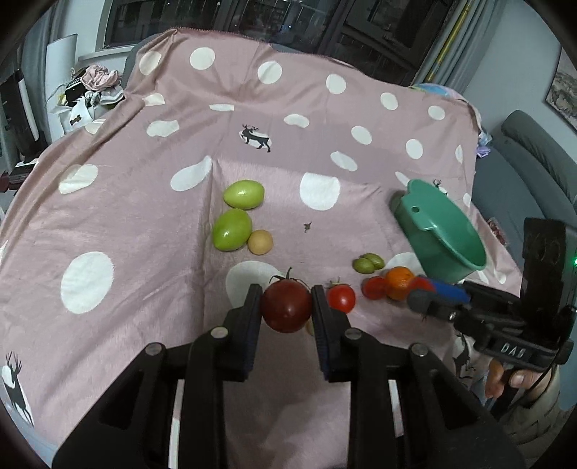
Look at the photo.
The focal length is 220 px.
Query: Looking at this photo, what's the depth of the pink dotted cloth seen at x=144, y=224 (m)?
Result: 0.209 meters
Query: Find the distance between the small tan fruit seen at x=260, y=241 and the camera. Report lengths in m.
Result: 0.228 meters
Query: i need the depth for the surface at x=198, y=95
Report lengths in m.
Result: 0.458 meters
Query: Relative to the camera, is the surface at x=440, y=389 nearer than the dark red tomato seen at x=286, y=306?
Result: Yep
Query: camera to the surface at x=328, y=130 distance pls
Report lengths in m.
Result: 0.539 meters
